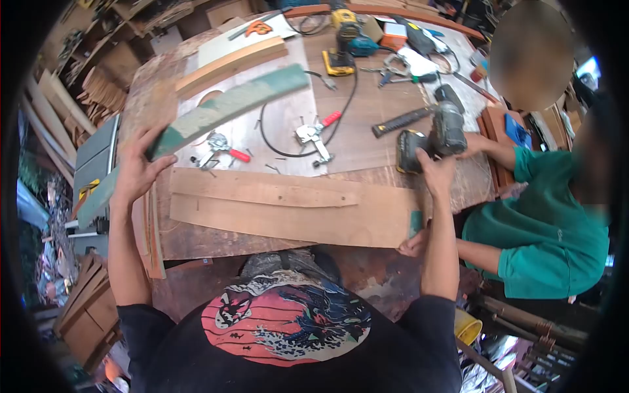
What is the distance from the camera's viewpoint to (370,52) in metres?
0.540

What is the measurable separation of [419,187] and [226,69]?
71.1 centimetres

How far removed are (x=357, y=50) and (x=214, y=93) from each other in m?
0.486

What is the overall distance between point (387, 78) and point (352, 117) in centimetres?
20.5

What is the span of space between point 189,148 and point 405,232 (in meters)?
0.703

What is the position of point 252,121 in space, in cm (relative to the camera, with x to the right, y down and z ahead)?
(-18.0, -20.8, 54.3)

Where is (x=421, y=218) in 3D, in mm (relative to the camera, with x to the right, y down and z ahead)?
(282, 67, 480)

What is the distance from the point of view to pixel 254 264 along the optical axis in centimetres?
53.3

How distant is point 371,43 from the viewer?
0.519 metres

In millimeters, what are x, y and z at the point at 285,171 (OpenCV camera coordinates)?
(-76, -57, 531)

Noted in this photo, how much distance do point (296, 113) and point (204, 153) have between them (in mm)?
295

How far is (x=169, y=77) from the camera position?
589 mm

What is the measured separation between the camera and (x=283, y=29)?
1.829ft

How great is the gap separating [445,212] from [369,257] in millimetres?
1043

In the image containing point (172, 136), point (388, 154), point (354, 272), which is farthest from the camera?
point (354, 272)

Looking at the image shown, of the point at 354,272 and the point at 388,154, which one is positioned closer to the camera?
the point at 388,154

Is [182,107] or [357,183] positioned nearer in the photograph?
[357,183]

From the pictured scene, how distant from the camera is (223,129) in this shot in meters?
0.543

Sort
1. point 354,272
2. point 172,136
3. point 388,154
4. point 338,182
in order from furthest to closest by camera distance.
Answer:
point 354,272, point 388,154, point 338,182, point 172,136

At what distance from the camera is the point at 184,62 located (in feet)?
1.929

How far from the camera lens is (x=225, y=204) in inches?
19.42

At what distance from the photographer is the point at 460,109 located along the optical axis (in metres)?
0.496

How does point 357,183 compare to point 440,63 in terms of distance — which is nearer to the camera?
point 357,183
